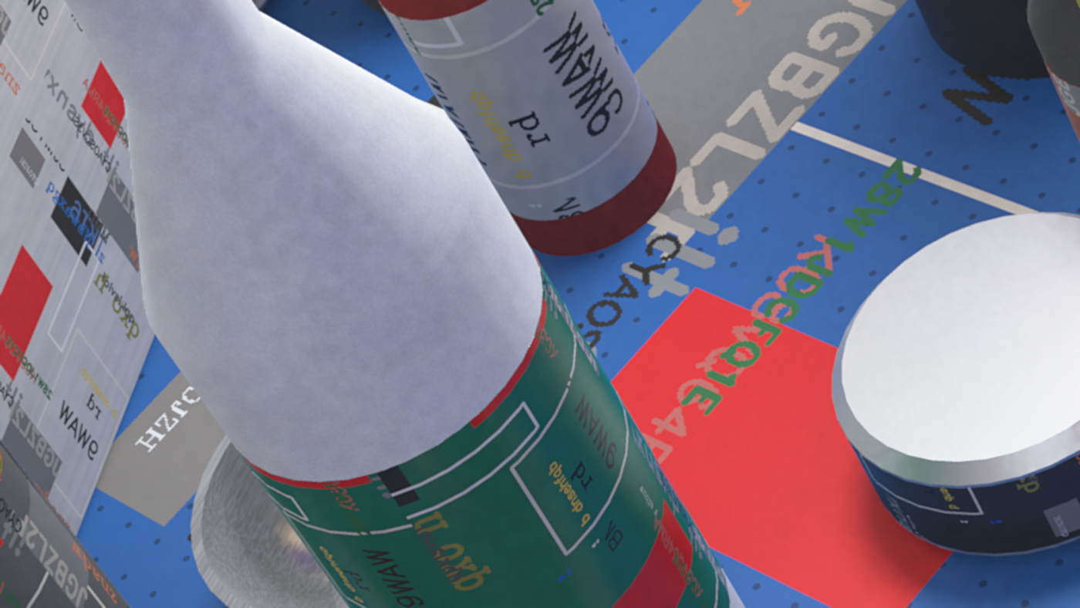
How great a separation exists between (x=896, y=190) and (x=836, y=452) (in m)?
0.09

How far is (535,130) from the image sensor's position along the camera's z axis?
99.6cm

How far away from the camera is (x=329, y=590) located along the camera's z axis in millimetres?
974

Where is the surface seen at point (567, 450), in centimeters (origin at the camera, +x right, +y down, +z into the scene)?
(0.6, 3.1, 80.0)

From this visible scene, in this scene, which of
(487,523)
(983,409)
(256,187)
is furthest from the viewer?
(983,409)

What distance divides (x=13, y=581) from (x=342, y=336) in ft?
0.60

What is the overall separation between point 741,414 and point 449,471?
195mm

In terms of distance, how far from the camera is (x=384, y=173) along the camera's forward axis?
2.471ft

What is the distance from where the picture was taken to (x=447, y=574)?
801mm

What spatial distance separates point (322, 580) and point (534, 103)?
136 millimetres

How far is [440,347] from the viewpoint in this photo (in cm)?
76.5

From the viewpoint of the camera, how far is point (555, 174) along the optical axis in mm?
1007

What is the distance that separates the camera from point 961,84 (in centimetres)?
101.3

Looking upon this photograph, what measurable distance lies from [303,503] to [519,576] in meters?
0.05

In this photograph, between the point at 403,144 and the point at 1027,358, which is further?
the point at 1027,358

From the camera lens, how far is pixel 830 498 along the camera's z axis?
93.2 cm

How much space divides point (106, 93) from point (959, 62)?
9.48 inches

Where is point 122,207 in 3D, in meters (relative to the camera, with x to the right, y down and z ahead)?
(-0.118, -0.027, 1.069)

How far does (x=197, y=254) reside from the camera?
2.466ft

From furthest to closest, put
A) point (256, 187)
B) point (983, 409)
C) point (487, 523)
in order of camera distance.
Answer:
point (983, 409) > point (487, 523) > point (256, 187)

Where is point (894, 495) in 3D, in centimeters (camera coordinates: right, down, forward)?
(8.4, 4.6, 89.6)

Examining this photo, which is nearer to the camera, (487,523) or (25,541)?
(487,523)
